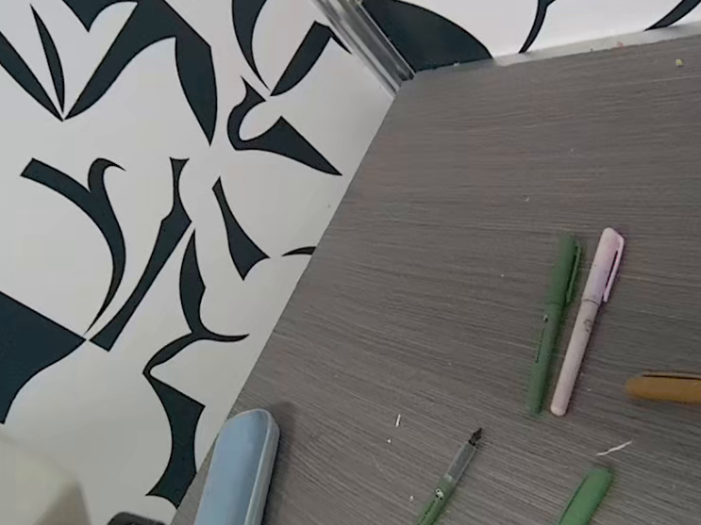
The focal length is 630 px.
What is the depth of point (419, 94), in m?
0.768
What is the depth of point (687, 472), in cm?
36.8
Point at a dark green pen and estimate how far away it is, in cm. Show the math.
Position in the image: (562, 282)
Endpoints: (536, 414), (571, 235)
Size in pixels = √((571 − 536)² + (414 − 235)²) = 182 px
True size ≈ 13.7 cm
Distance = focal length × true size ÷ size in pixels = 630 × 13.7 ÷ 182 = 47.4 cm
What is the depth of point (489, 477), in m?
0.453
